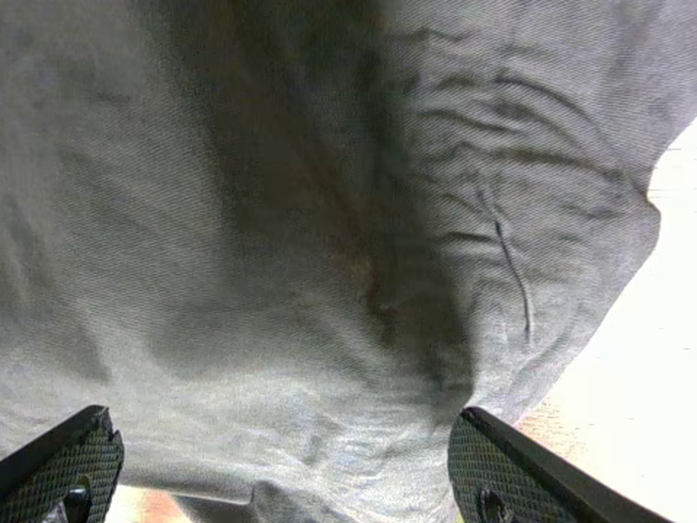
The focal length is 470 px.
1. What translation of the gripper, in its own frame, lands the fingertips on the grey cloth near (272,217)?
left: 0.3cm, then up: 2.6cm, then forward: 5.6cm
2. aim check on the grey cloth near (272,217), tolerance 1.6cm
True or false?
false
